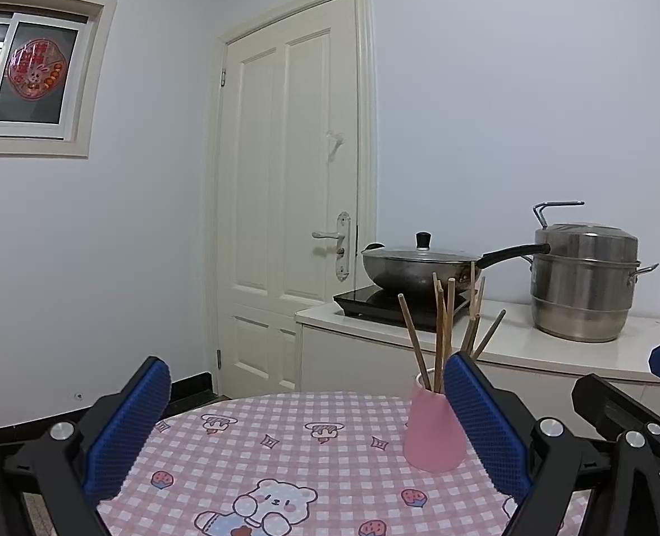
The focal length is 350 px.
Point (51, 354) is how far from the camera? -> 112.7 cm.
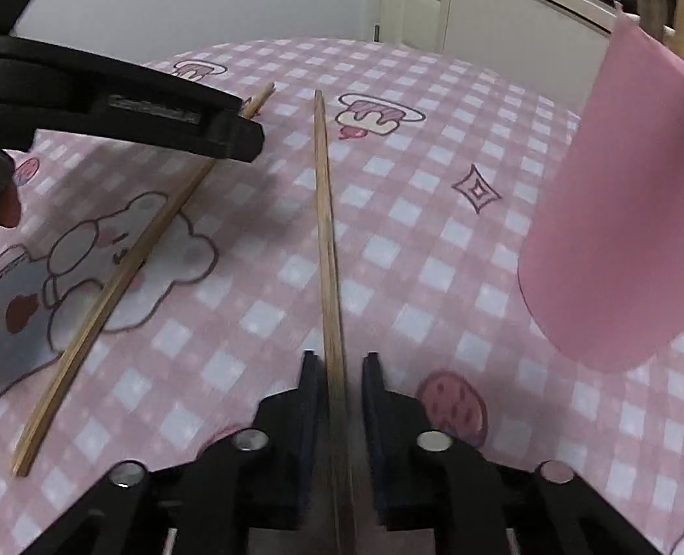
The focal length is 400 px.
Point (22, 163) is how far from the camera? -> 20.2 cm.
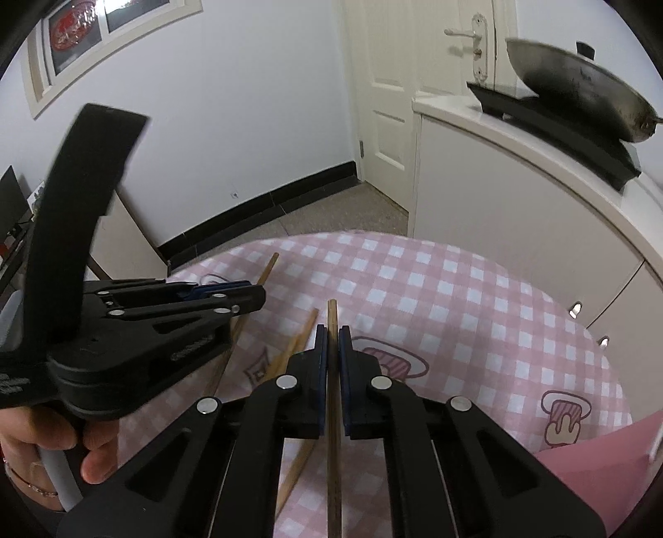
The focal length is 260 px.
Point (162, 411) is how far from the camera? -> 14.1 cm.
